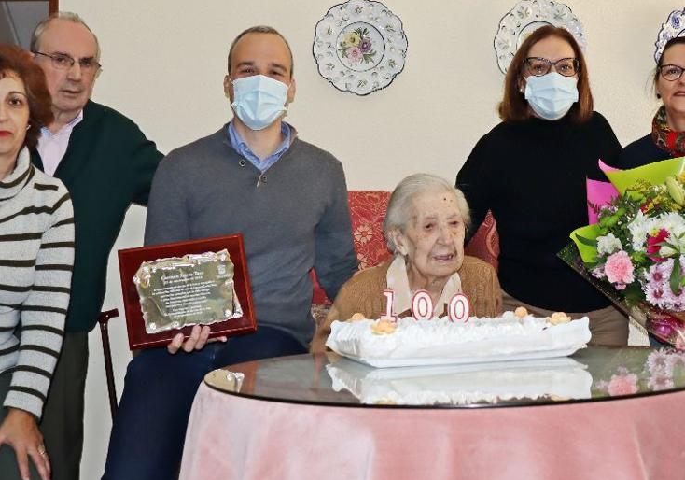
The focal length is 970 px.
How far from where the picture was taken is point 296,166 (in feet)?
9.63

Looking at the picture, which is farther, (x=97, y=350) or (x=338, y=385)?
(x=97, y=350)

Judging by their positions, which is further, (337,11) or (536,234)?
(337,11)

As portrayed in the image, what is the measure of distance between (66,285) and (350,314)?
2.36ft

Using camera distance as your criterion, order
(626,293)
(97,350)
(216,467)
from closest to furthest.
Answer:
(216,467) < (626,293) < (97,350)

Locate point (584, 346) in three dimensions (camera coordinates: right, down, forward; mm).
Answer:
(512, 226, 2030)

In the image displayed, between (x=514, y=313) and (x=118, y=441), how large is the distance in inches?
43.7

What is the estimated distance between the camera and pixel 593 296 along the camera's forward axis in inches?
116

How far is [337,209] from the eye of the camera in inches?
119

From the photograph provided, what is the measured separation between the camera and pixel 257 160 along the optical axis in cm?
292

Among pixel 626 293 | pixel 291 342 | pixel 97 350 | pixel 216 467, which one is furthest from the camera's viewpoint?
pixel 97 350

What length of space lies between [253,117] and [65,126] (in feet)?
2.27

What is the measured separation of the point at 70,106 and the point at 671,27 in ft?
7.88

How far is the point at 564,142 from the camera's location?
10.1 ft

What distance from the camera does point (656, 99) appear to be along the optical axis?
157 inches

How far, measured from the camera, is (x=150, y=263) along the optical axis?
2492mm

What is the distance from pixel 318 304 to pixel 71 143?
3.08 ft

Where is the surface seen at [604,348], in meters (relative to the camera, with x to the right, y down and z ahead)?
(0.58, 0.24, 2.11)

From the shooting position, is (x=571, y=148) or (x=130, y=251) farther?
(x=571, y=148)

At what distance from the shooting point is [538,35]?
3090 mm

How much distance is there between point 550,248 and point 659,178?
2.78 ft

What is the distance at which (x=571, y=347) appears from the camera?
1.93m

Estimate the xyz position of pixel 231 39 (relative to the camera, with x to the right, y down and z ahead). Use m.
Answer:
(-0.44, -0.80, 3.93)
